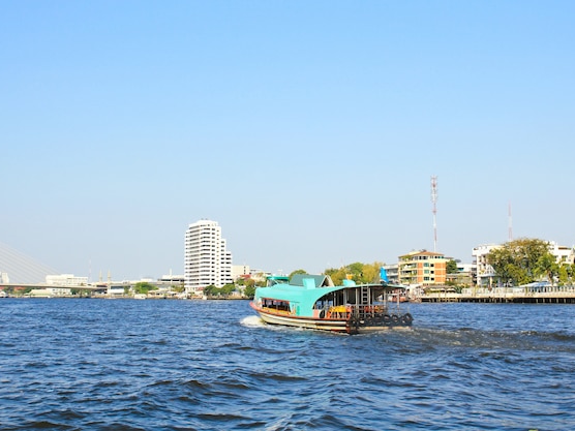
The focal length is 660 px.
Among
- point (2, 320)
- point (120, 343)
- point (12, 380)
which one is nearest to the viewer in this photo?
point (12, 380)

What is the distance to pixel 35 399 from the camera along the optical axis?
22649mm

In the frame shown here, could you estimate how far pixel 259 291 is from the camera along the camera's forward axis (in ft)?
210

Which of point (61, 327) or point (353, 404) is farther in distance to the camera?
point (61, 327)

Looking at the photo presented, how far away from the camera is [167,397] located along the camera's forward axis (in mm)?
22857

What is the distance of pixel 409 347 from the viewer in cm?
3658

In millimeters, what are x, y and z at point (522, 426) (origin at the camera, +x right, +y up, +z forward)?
(6477, -5812, 18129)

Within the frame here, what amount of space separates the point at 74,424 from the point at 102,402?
2977 millimetres

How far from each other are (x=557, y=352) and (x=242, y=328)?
29.2 metres

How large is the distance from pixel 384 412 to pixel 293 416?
2.84 metres

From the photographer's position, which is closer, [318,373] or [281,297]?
[318,373]

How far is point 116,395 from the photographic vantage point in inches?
915

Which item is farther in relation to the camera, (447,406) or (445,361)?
(445,361)

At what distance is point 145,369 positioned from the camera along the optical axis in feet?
97.8

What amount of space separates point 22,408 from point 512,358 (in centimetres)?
2225

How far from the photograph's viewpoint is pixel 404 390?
23924mm

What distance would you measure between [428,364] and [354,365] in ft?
11.2

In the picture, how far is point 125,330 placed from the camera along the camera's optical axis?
184 ft

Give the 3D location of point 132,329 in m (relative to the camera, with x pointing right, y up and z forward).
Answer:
(-13.55, -9.98, 57.42)

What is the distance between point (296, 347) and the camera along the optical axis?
38.3m

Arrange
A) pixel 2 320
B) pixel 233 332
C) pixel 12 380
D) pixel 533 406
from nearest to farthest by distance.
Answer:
pixel 533 406
pixel 12 380
pixel 233 332
pixel 2 320

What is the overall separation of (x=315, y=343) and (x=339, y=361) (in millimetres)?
8223

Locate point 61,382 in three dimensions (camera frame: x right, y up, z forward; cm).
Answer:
(-903, -670, 2618)
